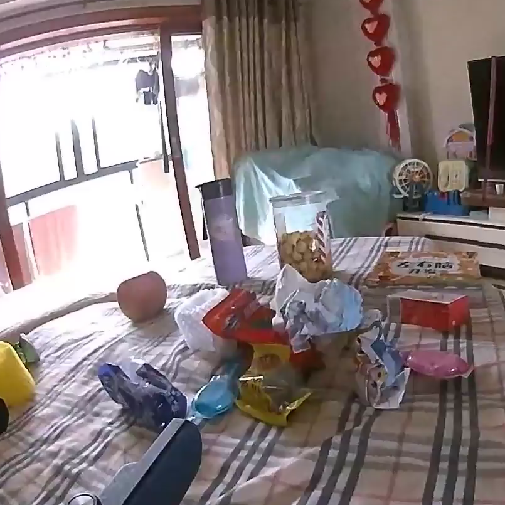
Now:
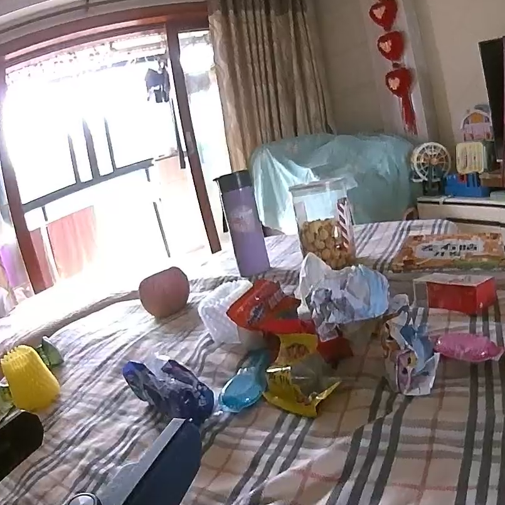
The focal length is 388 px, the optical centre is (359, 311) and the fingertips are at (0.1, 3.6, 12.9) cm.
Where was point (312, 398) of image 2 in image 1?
[283, 408]
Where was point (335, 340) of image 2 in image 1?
[308, 352]
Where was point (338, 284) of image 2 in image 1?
[312, 297]
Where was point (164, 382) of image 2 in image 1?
[139, 386]
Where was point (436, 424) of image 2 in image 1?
[403, 437]
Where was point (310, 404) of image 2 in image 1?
[281, 414]
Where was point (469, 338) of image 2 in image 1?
[439, 355]
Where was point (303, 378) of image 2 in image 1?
[275, 388]
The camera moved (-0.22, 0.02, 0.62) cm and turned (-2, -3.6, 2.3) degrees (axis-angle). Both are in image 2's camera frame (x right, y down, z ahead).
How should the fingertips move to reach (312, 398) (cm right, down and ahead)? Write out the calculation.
Same point in image 1: (283, 408)
Lens distortion: small
Without the rotation = (283, 408) rotated by (2, 3.6, -2.3) degrees = (312, 395)
Disparity in y = 395 - 398 = -3 px, too small to triangulate
Depth by eye ≈ 30.8 cm
Right of the camera ≈ -3.8 cm
Down from the camera ≈ 7.1 cm
Offset = (right, down, depth) - fingertips = (-3.8, 7.1, 30.8) - (0.1, 3.6, 12.9) = (-3.9, 3.5, 17.9) cm
Would closing now pinch that exact spot? no
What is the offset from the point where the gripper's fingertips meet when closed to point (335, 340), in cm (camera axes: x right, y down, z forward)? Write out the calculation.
Same point in image 1: (308, 352)
Lens distortion: small
Without the rotation = (308, 352) rotated by (2, 3.6, -2.3) degrees = (334, 340)
Disparity in x = 334 - 335 = -1 px, too small to triangulate
Depth by eye ≈ 35.3 cm
Right of the camera = (x - centre x) × depth / focal length = (335 - 359) × 35.3 / 388 = -2.2 cm
Down from the camera = (y - centre y) × depth / focal length = (340 - 311) × 35.3 / 388 = 2.6 cm
Offset = (right, down, depth) - fingertips = (-2.2, 2.6, 35.3) - (0.1, 3.6, 12.9) = (-2.3, -1.0, 22.4) cm
Would closing now pinch that exact spot? no
